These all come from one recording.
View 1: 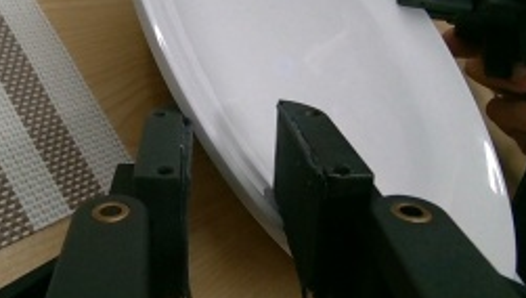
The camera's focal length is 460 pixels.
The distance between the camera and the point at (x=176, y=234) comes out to 7.6cm.
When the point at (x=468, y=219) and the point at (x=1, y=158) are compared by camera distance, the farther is the point at (x=468, y=219).
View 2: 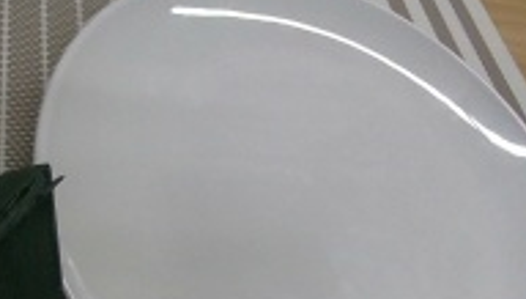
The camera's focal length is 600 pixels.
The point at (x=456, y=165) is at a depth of 24.7cm.
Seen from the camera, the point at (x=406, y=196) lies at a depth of 22.7cm.
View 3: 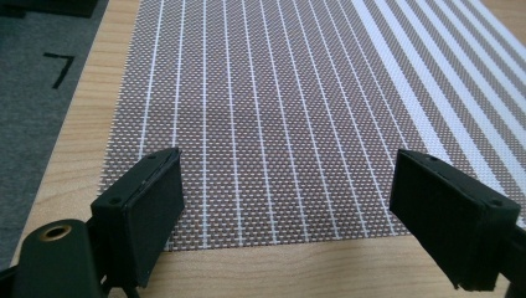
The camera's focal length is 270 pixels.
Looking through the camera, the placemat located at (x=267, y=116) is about 13.4cm away.
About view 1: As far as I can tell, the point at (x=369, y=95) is 21.0cm from the camera.
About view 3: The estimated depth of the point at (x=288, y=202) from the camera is 11.2cm.
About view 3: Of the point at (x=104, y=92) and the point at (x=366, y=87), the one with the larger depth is the point at (x=366, y=87).
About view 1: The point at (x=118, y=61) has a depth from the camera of 14.9cm.
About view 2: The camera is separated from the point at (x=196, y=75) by 21.8cm.
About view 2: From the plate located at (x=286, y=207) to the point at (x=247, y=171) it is 1.8cm.
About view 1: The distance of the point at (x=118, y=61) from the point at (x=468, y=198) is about 15.4cm.
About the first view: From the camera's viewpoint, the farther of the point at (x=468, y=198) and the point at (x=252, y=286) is the point at (x=468, y=198).
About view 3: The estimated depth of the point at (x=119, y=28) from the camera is 15.0cm.
